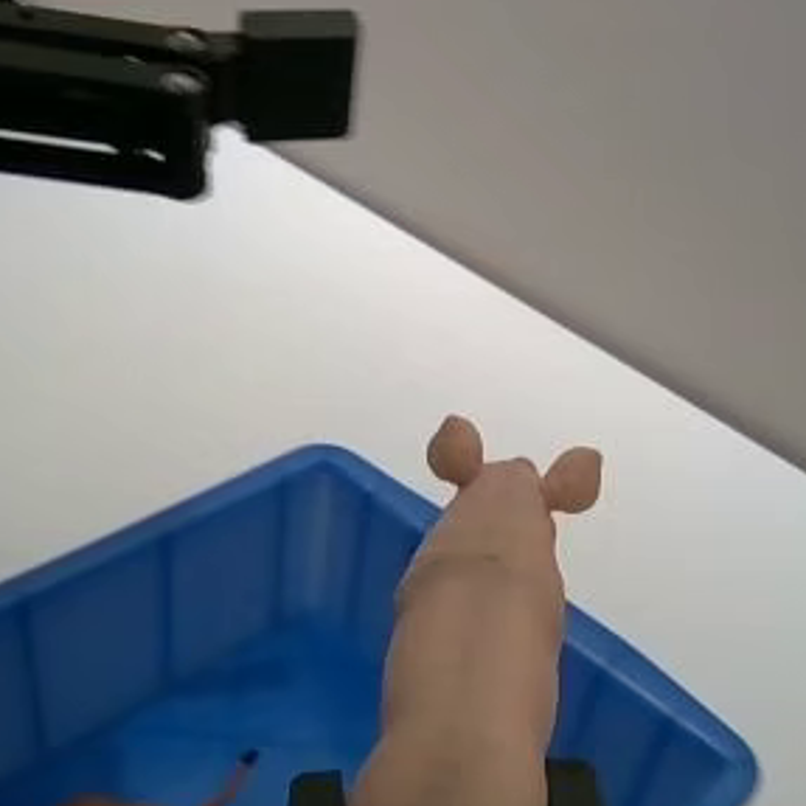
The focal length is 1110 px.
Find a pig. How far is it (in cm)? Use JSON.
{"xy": [450, 790], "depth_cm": 15.8}
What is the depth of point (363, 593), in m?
0.377
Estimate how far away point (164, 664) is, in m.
0.358
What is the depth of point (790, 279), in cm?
50.6
